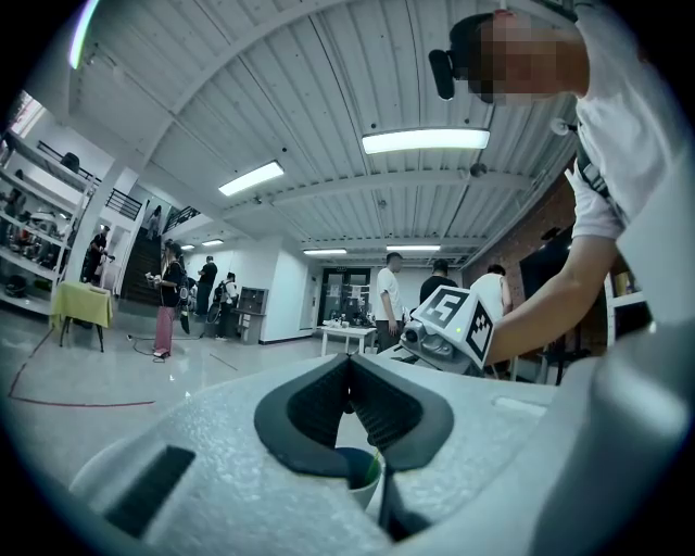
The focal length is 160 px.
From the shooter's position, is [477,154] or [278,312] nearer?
[477,154]

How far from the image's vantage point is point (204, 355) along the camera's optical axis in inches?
83.58

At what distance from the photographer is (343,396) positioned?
81 millimetres

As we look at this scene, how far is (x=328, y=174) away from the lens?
2.299m

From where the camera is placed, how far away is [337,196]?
9.210 feet

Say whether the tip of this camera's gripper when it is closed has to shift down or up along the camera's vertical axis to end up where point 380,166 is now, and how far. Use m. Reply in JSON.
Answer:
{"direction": "up", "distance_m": 1.625}

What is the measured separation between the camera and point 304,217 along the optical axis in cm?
356.1

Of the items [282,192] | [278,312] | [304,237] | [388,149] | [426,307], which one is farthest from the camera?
[304,237]

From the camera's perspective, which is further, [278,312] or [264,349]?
[278,312]

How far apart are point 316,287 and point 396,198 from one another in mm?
3266

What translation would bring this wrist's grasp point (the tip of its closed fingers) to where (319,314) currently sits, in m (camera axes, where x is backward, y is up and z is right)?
(-4.542, -1.063, -0.817)

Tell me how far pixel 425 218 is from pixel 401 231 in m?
0.717

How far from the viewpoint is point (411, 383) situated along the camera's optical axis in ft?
0.175

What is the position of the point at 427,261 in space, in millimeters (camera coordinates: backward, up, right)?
(-4353, 422, 2248)

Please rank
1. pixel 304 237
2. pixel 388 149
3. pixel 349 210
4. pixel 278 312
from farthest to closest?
pixel 304 237, pixel 278 312, pixel 349 210, pixel 388 149

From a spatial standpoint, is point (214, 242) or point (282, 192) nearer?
point (282, 192)

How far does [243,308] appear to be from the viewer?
12.770 feet

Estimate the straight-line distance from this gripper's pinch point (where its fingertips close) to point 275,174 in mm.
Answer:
2334

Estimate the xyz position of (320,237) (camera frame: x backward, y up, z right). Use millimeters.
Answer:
(-4441, 1078, -742)

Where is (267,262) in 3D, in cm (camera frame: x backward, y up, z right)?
(-404.1, 36.3, -209.5)

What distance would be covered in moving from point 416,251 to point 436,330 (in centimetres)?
449.0

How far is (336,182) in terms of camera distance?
2.399m

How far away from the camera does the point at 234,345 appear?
3.041 metres

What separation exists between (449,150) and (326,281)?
13.595 feet

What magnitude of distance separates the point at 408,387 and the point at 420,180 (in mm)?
2578

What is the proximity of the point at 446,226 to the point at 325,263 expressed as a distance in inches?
132.73

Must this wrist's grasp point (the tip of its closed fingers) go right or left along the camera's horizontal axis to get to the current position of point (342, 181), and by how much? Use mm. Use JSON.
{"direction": "left", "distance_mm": 87}
